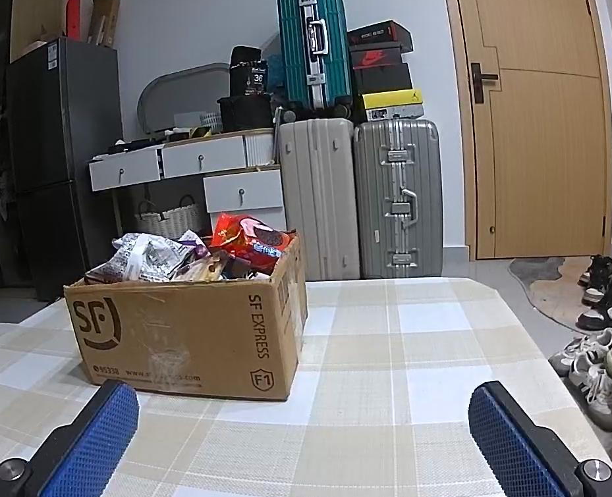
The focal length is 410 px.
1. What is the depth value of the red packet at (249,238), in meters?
Close to 0.381 m.
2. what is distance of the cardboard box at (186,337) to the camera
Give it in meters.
Its depth is about 0.322 m.
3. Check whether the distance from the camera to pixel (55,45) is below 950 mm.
No
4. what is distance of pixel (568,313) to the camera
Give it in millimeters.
Approximately 1468 mm.
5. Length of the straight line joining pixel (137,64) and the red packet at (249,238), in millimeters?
2431 mm
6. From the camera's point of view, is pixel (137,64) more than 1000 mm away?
Yes
